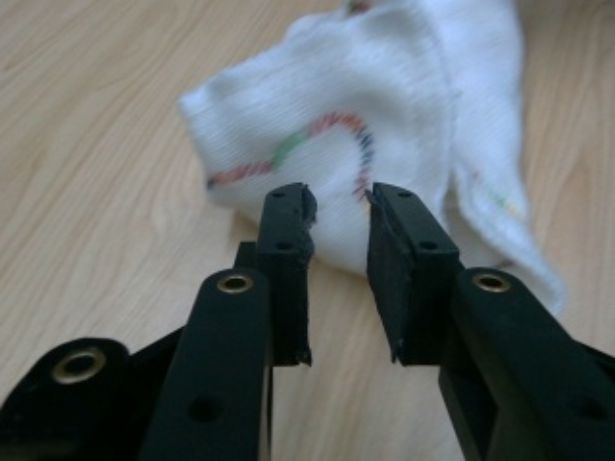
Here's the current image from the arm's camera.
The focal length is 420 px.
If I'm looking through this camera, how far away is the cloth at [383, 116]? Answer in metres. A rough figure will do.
The cloth at [383, 116] sits about 0.11 metres away.
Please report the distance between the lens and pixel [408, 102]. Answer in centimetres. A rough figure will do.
Pixel [408, 102] sits about 11 centimetres away.
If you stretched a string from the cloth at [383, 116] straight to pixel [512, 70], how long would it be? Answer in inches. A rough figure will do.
About 4 inches, straight-line.
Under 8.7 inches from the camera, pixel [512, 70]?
yes
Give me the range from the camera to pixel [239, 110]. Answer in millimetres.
Looks like 121 millimetres.
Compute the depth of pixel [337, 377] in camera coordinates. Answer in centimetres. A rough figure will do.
Its depth is about 14 centimetres.
